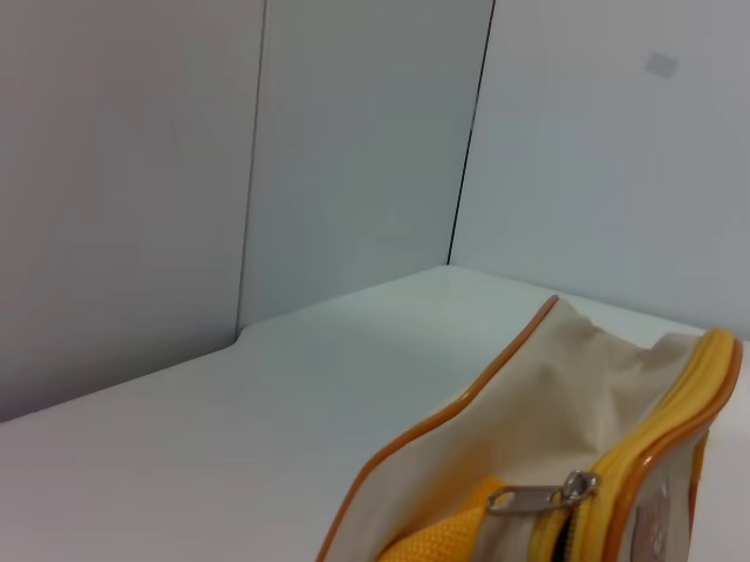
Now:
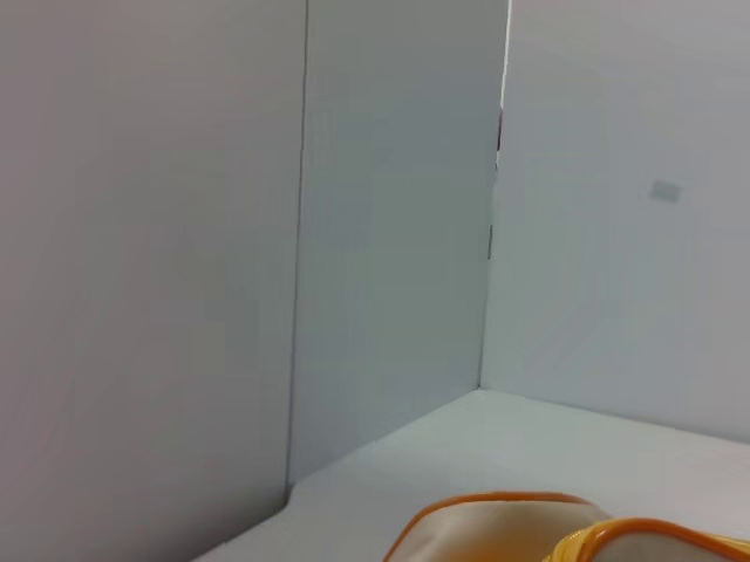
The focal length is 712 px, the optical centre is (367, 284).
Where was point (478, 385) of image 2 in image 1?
[448, 261]
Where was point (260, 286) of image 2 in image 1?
[214, 109]
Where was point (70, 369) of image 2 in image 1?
out of view
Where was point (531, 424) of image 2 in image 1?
[495, 298]
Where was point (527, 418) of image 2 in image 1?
[492, 293]
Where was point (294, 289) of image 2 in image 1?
[253, 121]
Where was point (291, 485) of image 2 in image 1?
[241, 327]
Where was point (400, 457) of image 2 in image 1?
[357, 314]
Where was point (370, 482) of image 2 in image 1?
[323, 333]
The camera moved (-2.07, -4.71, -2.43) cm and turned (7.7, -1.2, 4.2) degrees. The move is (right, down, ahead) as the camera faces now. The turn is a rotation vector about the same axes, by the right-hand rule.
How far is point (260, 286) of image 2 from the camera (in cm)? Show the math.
Match in image 1: (214, 109)
Lens distortion: small
Without the rotation = (214, 109) rotated by (-7.7, 1.2, -4.2) degrees = (224, 219)
Parallax in y = 219 - 286 = -67 px
Pixels from centre = 219 - 284 = -65 px
Depth = (focal length × move down - pixels from centre × move ahead) / parallax = (712 × (-4.71) - (-65) × (-2.43)) / (-67) = (-3353.52 - 157.95) / (-67) = -3511.47 / (-67) = 52.4 cm
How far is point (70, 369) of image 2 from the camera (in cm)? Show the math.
Match in image 1: out of view, so can't triangulate
Estimated depth ≈ 39.7 cm
